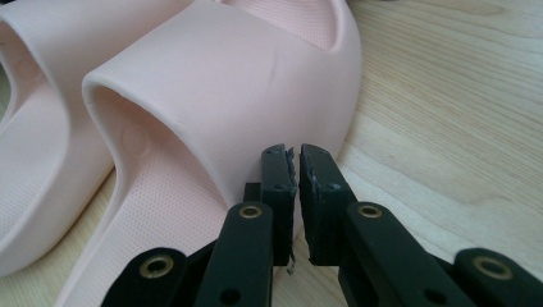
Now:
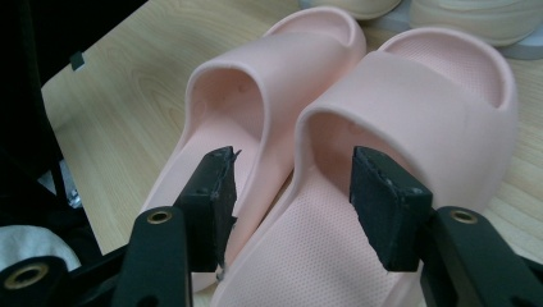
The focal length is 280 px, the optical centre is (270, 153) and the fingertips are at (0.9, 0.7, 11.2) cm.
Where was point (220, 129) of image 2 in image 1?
[53, 100]
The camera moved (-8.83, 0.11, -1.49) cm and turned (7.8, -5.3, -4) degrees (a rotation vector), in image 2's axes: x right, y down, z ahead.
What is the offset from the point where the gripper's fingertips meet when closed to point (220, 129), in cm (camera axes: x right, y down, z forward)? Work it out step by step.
In image 1: (53, 100)
Lens distortion: small
Without the rotation = (53, 100) rotated by (-7.8, 5.3, 4) degrees = (98, 128)
Disparity in x = 98 - 220 = -122 px
Pixels from centre = 98 - 270 = -172 px
Depth = (focal length * move right - pixels from centre * move ahead) / disparity = (280 * (-8.83) - (-172) * (-1.49)) / (-122) = (-2472.4 - 256.28) / (-122) = -2728.68 / (-122) = 22.4 cm
Right of the camera = (x - centre x) * depth / focal length = (220 - 270) * 22.4 / 280 = -4.0 cm
Down from the camera = (y - centre y) * depth / focal length = (129 - 153) * 22.4 / 280 = -1.9 cm
From the fingertips = (right, down, depth) - fingertips = (-4.0, -1.9, 22.4) - (0.9, 0.7, 11.2) = (-4.9, -2.6, 11.2) cm
Between the fingers? no
